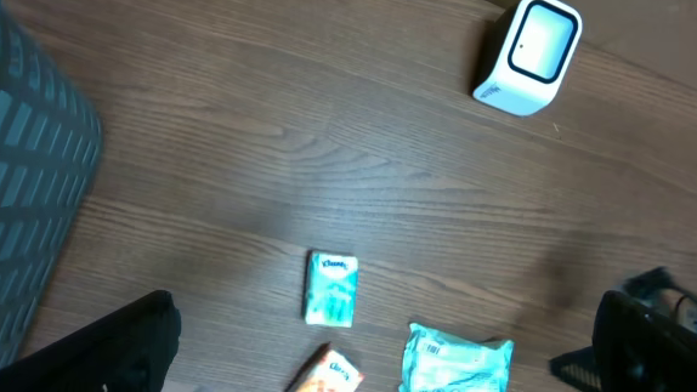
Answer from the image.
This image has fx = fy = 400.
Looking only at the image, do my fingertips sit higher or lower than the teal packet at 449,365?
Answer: In the image, the fingertips appear higher than the teal packet at 449,365.
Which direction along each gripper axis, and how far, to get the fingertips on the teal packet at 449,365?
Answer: Shift 9.4 cm right, 33.2 cm down and 24.5 cm forward.
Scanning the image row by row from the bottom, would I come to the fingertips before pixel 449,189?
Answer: Yes.
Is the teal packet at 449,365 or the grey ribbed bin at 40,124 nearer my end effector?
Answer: The grey ribbed bin is the closer one.
